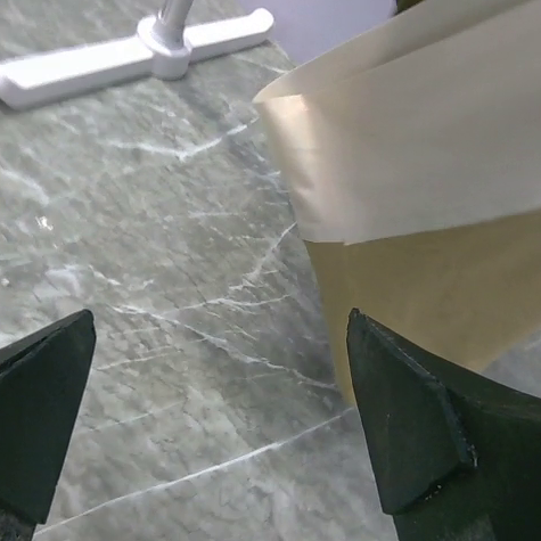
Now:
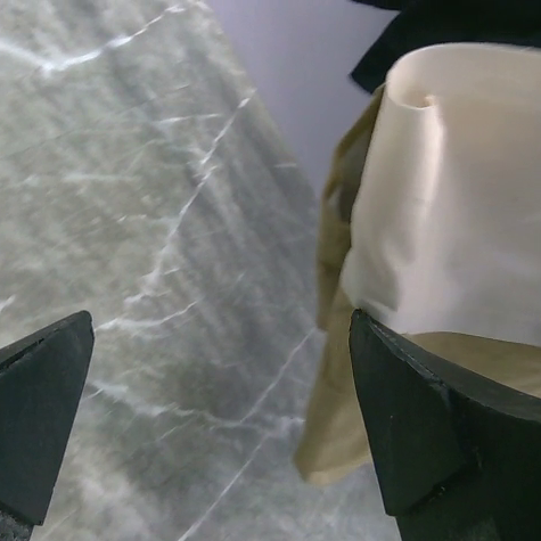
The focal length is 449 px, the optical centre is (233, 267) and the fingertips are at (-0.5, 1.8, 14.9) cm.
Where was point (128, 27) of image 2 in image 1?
[243, 120]
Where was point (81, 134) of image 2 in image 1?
[203, 190]
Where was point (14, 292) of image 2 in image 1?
[153, 277]
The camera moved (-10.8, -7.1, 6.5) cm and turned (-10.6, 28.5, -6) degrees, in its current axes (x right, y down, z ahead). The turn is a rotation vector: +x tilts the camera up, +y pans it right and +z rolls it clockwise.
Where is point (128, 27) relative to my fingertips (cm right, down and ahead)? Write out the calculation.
Match in image 1: (243, 120)
Lens distortion: small
Corrected for the turn = (243, 120) rotated by (10.6, -28.5, 6) degrees = (17, -17)
Disparity in x = 17 − 128 = -111 px
Pixels from centre = 17 − 233 = -216 px
Depth = (focal length × move right − pixels from centre × move ahead) ÷ disparity = (449 × (-10.8) − (-216) × 6.5) ÷ (-111) = (-4849.2 − (-1404)) ÷ (-111) = -3445.2 ÷ (-111) = 31.0 cm
Right of the camera ≈ -7.4 cm
Down from the camera ≈ -16.7 cm
Offset = (right, down, depth) − fingertips = (-7.4, -16.7, 31.0) − (-0.5, 1.8, 14.9) = (-6.9, -18.5, 16.1) cm
Between the fingers? no
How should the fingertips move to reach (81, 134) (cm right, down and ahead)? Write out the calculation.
Match in image 1: (203, 190)
Lens distortion: small
Corrected for the turn = (203, 190) rotated by (10.6, -28.5, 6) degrees = (-45, 59)
Disparity in x = -45 − 81 = -126 px
Pixels from centre = -45 − 233 = -278 px
Depth = (focal length × move right − pixels from centre × move ahead) ÷ disparity = (449 × (-10.8) − (-278) × 6.5) ÷ (-126) = (-4849.2 − (-1807)) ÷ (-126) = -3042.2 ÷ (-126) = 24.1 cm
Right of the camera = (x − centre x) × depth ÷ focal length = (81 − 233) × 24.1 ÷ 449 = -8.2 cm
Down from the camera = (y − centre y) × depth ÷ focal length = (134 − 267) × 24.1 ÷ 449 = -7.1 cm
Offset = (right, down, depth) − fingertips = (-8.2, -7.1, 24.1) − (-0.5, 1.8, 14.9) = (-7.7, -8.9, 9.2) cm
Between the fingers? no
